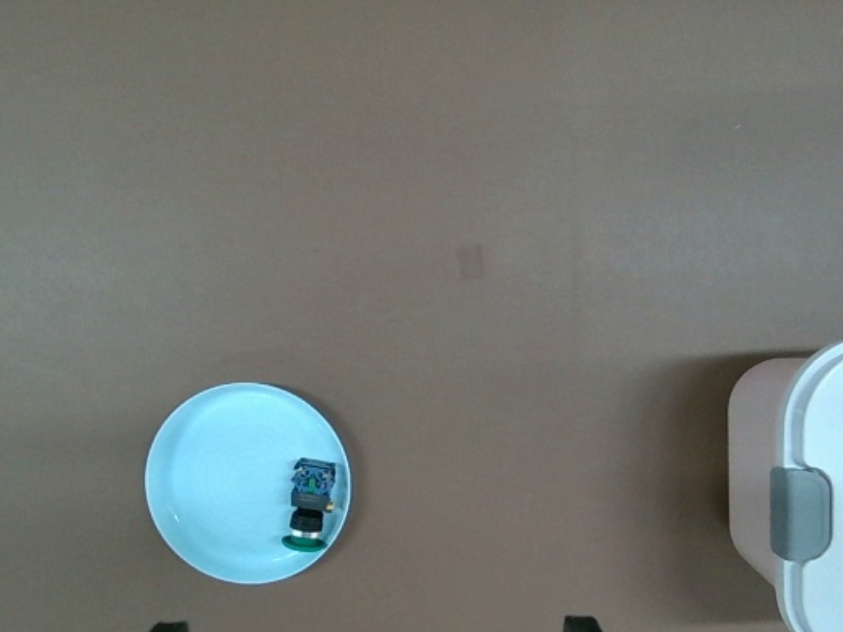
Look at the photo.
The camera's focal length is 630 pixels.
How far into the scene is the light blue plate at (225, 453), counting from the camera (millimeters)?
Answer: 577 millimeters
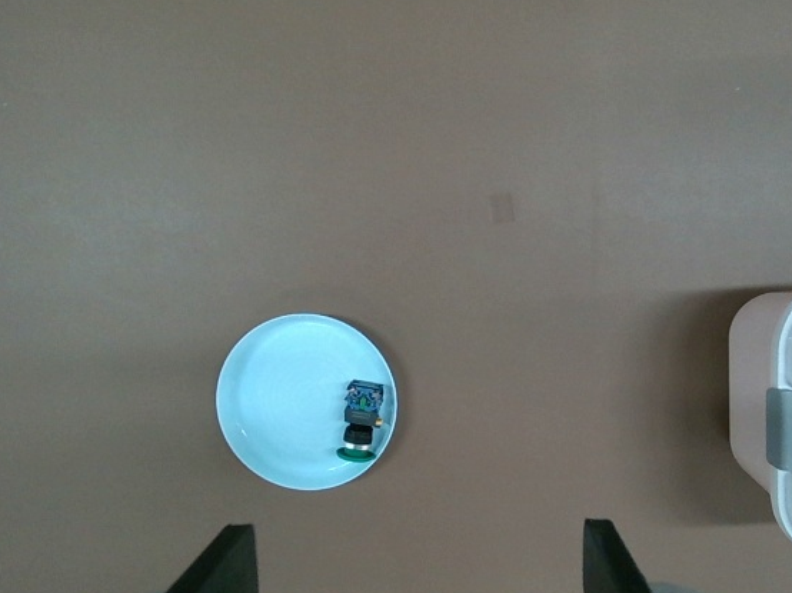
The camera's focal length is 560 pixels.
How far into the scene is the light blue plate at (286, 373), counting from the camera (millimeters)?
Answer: 576 millimeters
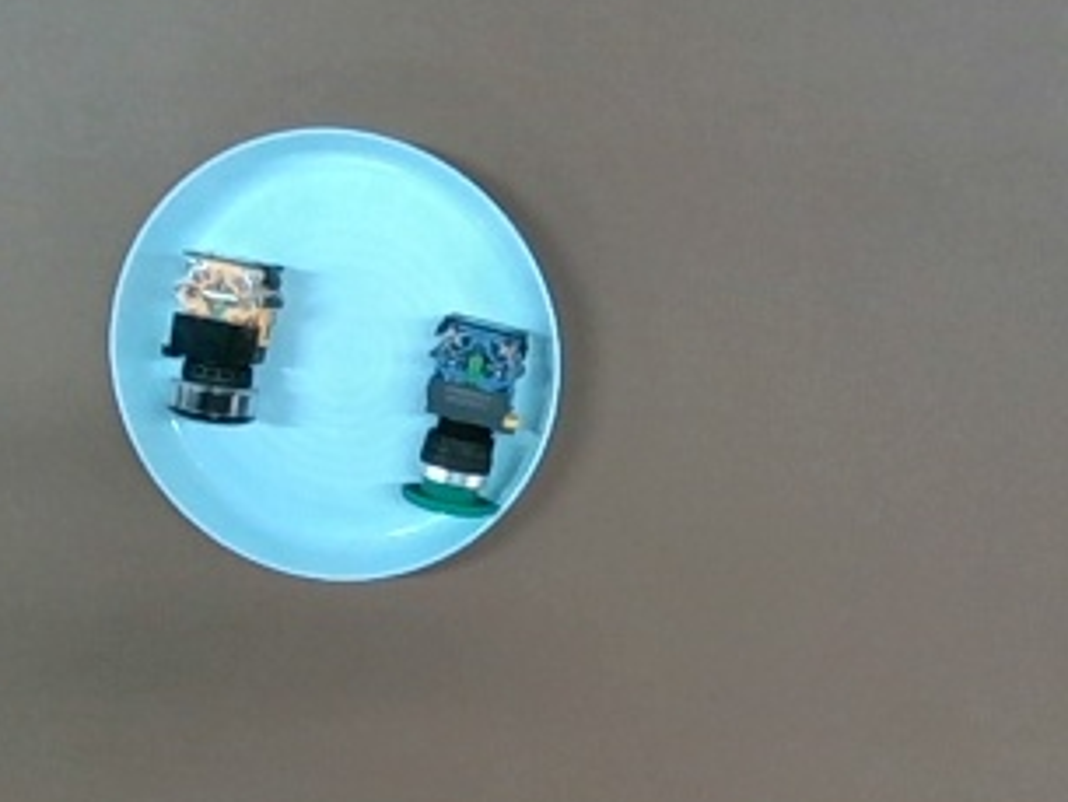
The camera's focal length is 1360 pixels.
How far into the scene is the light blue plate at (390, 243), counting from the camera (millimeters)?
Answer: 553 millimeters
